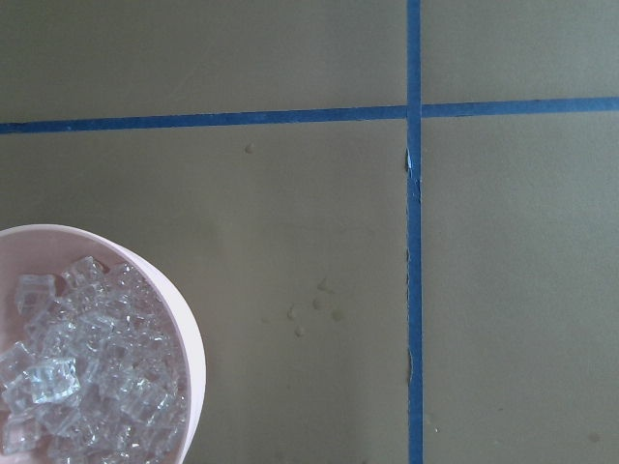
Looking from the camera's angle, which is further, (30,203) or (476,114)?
(30,203)

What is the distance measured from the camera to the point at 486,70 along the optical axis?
340 millimetres

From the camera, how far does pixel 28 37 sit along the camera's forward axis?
0.395m

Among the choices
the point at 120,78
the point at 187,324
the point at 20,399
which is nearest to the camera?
the point at 187,324

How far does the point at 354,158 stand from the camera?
0.350m

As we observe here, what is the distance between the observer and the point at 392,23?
13.85 inches

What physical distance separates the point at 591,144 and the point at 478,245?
110 millimetres

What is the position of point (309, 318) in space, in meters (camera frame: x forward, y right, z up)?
(0.348, -0.001, -0.068)

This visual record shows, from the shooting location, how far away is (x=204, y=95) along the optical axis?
370mm

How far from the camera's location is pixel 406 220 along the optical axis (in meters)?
0.342

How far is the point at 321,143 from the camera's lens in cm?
35.4

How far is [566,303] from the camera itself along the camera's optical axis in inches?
12.76

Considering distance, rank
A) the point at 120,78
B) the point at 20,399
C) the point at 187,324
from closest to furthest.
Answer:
1. the point at 187,324
2. the point at 20,399
3. the point at 120,78

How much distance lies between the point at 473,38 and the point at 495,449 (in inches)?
12.11

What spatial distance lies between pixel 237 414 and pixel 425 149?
9.95 inches

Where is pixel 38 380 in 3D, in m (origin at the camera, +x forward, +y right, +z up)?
(0.294, -0.180, -0.099)

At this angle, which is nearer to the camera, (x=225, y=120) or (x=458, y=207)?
(x=458, y=207)

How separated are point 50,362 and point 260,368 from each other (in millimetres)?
146

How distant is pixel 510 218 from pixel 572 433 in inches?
6.28

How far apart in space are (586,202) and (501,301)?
95 mm

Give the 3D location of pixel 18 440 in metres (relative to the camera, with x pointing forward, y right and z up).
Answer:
(0.326, -0.214, -0.154)

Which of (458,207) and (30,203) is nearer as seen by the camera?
(458,207)

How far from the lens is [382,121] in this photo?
34.9 cm
